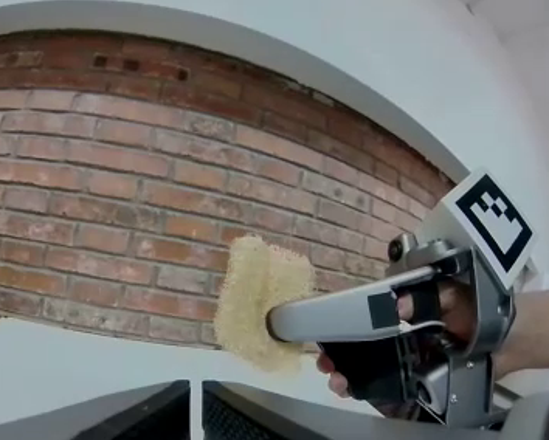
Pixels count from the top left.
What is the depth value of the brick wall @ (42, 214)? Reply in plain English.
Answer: The camera is 33.5 cm from the brick wall @ (42, 214).
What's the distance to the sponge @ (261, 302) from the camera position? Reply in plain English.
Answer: Its depth is about 15.1 cm.
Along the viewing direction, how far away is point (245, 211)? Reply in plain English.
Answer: It's roughly 54.1 cm from the lens.
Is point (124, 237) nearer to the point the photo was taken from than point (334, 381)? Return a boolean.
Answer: False
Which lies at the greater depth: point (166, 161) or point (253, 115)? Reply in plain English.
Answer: I think point (253, 115).
